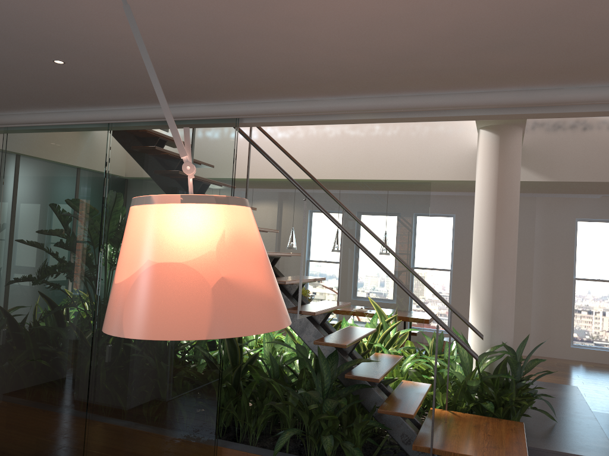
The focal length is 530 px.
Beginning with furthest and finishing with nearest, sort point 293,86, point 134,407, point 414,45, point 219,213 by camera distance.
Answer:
point 134,407 → point 293,86 → point 414,45 → point 219,213

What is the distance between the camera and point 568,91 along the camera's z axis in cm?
235

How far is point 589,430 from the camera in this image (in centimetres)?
378

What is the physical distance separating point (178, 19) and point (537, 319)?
8534mm

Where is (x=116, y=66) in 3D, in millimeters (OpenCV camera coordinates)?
(-879, -754, 2464)

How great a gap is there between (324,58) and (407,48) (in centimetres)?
35

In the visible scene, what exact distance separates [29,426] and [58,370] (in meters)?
0.44

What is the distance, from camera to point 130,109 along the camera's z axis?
3.21 m

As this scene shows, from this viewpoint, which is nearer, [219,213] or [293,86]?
[219,213]

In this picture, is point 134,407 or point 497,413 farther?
point 497,413

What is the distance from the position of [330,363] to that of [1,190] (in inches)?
101

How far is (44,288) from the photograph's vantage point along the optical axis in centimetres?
349

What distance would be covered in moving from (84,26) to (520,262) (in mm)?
8319

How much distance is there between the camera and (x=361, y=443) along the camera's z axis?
9.51 ft

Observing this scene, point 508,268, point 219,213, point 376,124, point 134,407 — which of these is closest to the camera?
point 219,213

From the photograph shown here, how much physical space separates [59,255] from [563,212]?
801 centimetres

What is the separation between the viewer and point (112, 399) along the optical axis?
3.24 metres

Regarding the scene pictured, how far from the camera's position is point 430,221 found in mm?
9694

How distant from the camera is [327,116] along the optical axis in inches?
115

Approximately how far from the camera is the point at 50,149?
3.54 meters

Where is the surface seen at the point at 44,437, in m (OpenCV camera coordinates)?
(-1.68, 1.36, 3.41)

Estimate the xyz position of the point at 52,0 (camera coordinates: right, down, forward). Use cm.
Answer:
(-86, -78, 180)

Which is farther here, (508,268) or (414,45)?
(508,268)
